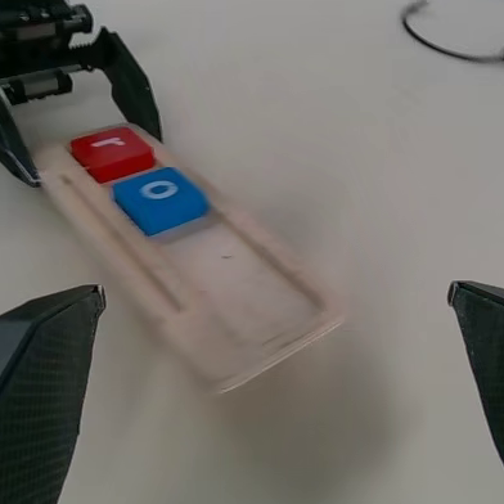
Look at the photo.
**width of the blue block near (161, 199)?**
3.2 centimeters.

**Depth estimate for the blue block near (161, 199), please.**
20.8 centimeters.

